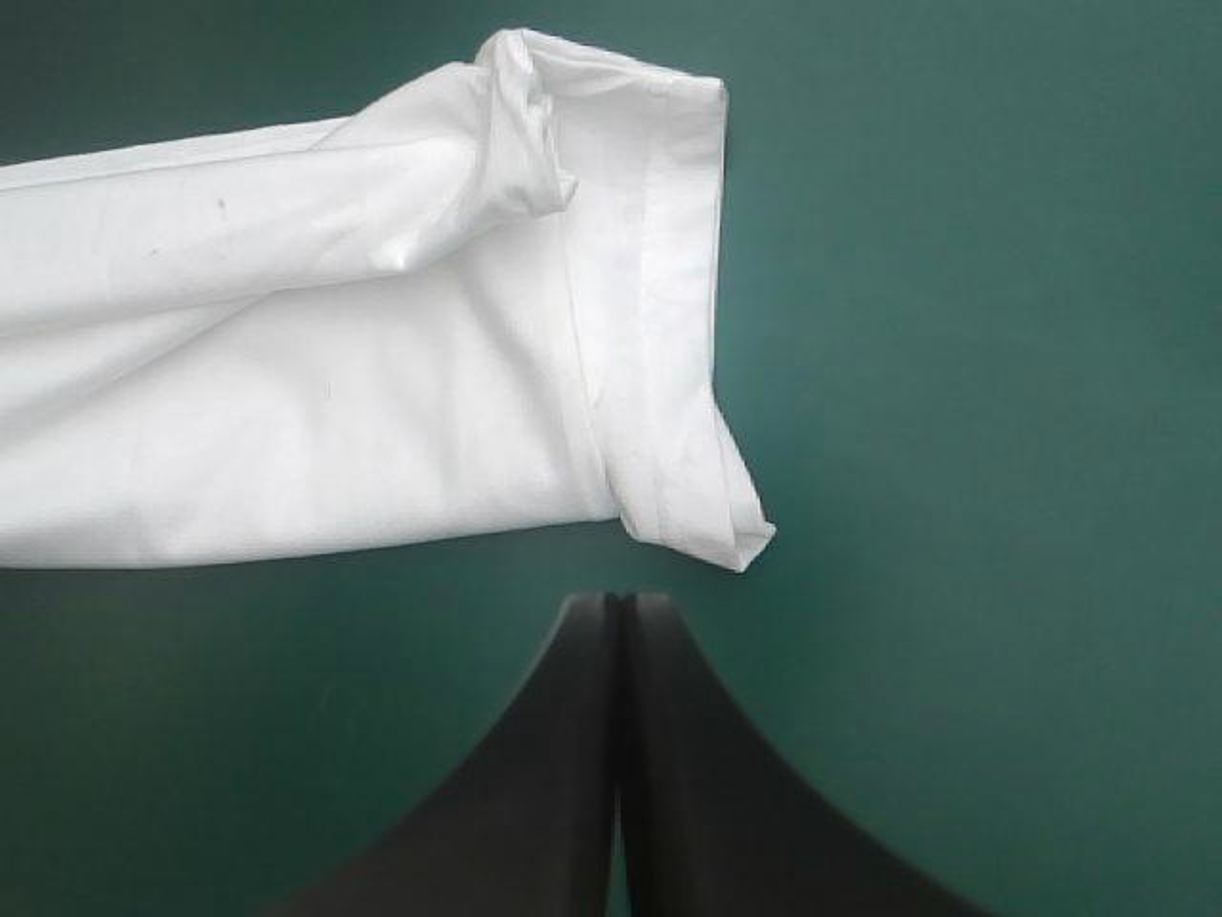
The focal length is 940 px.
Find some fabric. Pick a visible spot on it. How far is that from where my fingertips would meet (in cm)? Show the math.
Where the fingertips would meet: at (619, 662), depth ≈ 12.2 cm
Fabric: at (409, 319), depth ≈ 31.9 cm
Ahead = object depth - fingertip depth = 31.9 - 12.2 = 19.7 cm
Right of the fingertips ≈ -6.9 cm
Down from the fingertips ≈ -6.4 cm
Distance = √(ahead² + right² + down²) = √(19.7² + (-6.9)² + (-6.4)²) = 21.8 cm
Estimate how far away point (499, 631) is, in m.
0.314
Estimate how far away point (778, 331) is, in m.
0.308
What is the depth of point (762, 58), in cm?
31.3
